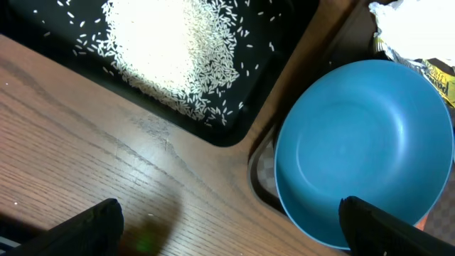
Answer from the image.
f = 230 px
Moving the dark-blue bowl at pixel column 365, row 139 which way, left or right, would make it more off-centre in the picture?
Answer:
right
Would a gripper starting at the left edge of the image have more or less risk of hitting the black tray at pixel column 23, row 27 than one at the right edge?
Answer:
more
